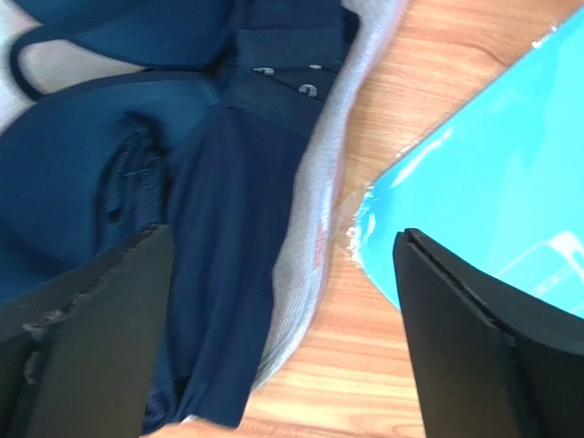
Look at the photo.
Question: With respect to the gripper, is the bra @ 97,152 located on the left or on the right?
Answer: left

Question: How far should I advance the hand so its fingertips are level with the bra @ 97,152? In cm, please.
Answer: 5

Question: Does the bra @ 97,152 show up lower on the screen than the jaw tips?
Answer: no

